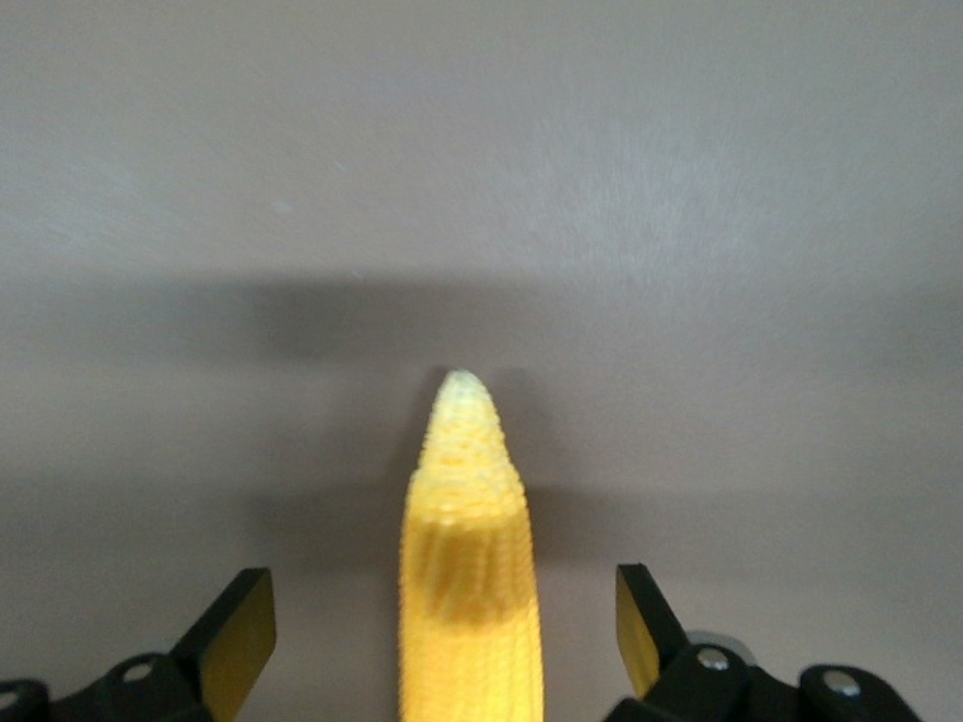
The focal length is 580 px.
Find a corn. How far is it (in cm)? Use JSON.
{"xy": [470, 638], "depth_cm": 16.5}
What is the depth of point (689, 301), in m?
0.200
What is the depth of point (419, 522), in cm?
16.6
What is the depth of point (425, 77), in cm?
18.9
